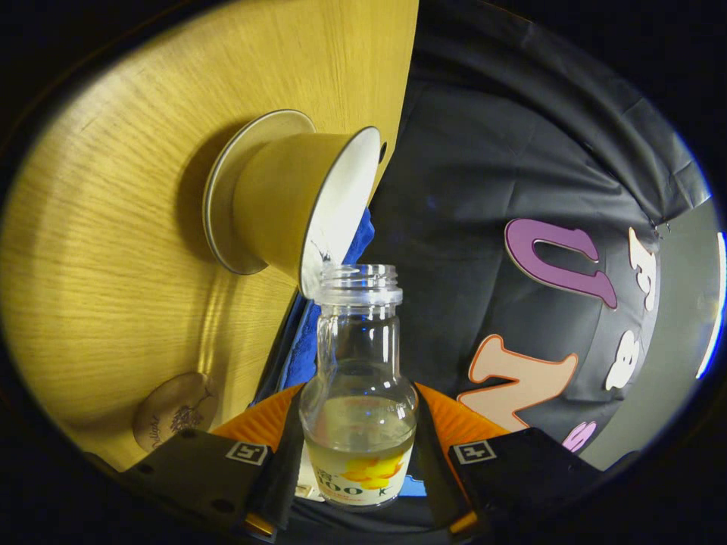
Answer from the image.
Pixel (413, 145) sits 544 millimeters from the camera.
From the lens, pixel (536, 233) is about 465 millimeters away.
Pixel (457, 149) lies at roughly 503 millimeters from the camera.
